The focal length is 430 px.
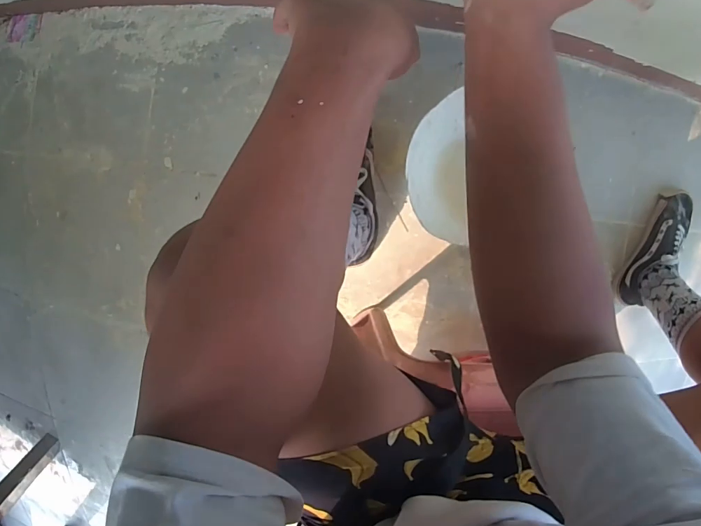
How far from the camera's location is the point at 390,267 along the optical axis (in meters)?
0.719

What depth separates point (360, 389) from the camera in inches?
13.07

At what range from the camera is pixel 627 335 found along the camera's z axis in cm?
77.3

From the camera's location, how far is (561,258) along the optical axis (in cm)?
22.4

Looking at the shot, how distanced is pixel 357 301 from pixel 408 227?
0.500 ft

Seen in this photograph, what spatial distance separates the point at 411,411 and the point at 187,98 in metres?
0.593

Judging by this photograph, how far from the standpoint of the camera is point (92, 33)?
618 millimetres

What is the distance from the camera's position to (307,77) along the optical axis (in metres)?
0.183

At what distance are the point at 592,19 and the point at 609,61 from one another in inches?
7.70

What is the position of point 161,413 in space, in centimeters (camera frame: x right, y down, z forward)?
(-8.8, 7.1, 17.7)

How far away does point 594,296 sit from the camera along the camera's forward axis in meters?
0.232

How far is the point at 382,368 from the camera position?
36.2cm

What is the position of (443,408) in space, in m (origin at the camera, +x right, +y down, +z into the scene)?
(0.093, 0.154, 0.426)

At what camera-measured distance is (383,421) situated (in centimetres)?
34.1

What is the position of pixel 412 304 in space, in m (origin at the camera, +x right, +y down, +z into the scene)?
(0.106, 0.072, 0.734)
